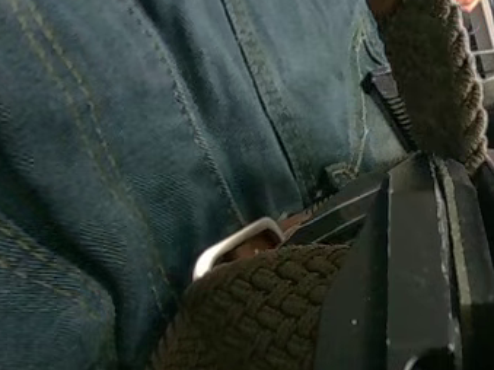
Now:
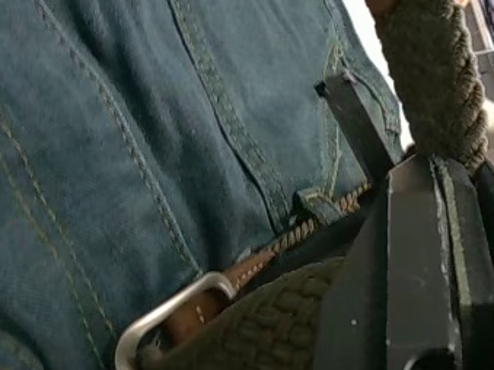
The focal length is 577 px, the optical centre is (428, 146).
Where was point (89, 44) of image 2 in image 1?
[145, 4]
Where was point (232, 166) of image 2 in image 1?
[270, 134]
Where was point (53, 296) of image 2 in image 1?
[114, 236]
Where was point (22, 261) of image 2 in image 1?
[87, 200]
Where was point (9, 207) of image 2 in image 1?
[76, 149]
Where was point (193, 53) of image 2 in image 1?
[235, 23]
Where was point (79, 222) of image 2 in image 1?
[136, 169]
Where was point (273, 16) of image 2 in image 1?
out of view
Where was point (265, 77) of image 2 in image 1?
[298, 52]
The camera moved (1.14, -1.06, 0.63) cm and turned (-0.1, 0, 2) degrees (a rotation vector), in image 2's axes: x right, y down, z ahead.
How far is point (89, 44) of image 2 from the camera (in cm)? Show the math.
Match in image 1: (145, 4)
Lens distortion: small
With the camera's turn undone = (145, 4) rotated by (0.1, 0, -2) degrees = (140, 13)
Disparity in x = 140 - 89 = 51 px
Pixels from centre = 140 - 428 = -288 px
Depth = (focal length * move right - pixels from centre * move ahead) / disparity = (577 * 1.14 - (-288) * 0.63) / 51 = (657.78 - (-181.44)) / 51 = 839.22 / 51 = 16.5 cm
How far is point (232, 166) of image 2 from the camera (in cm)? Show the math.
Match in image 1: (270, 134)
Lens distortion: small
With the camera's turn undone = (270, 134) rotated by (0.1, 0, -2) degrees = (270, 139)
Disparity in x = 270 - 232 = 38 px
Pixels from centre = 270 - 428 = -158 px
Depth = (focal length * move right - pixels from centre * move ahead) / disparity = (577 * 1.14 - (-158) * 0.63) / 38 = (657.78 - (-99.54)) / 38 = 757.32 / 38 = 19.9 cm
